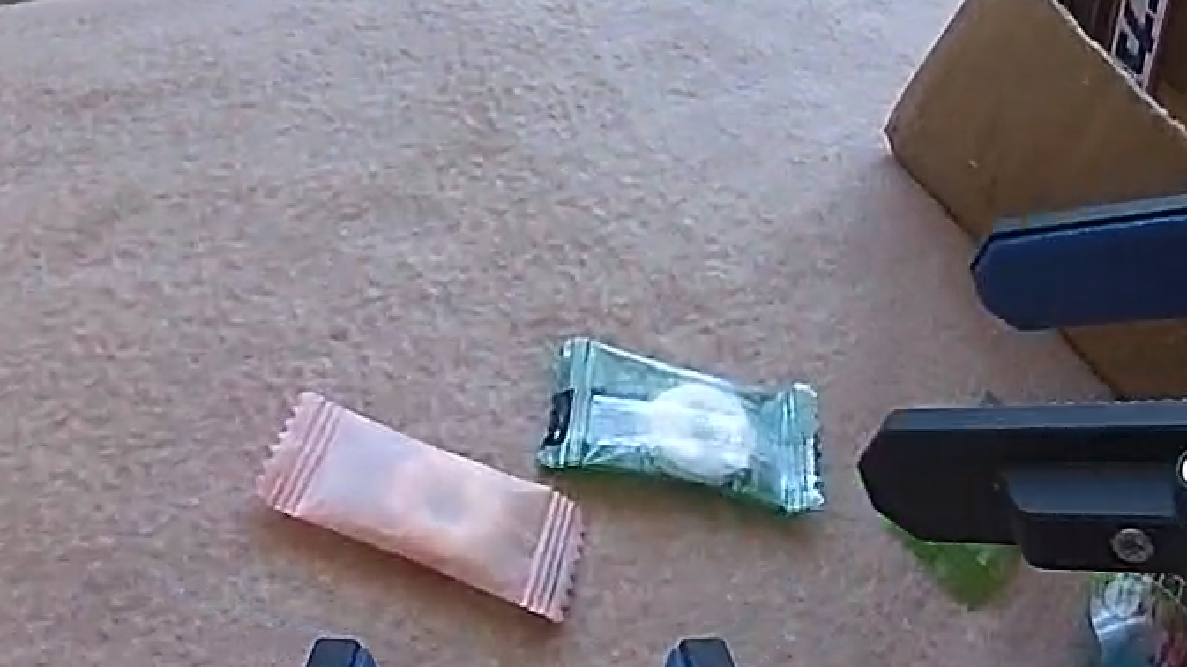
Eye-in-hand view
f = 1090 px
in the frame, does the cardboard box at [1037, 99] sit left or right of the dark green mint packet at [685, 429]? right
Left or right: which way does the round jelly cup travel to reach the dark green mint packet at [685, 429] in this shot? left
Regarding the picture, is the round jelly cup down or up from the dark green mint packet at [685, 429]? down
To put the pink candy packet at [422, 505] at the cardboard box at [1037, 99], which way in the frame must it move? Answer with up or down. up
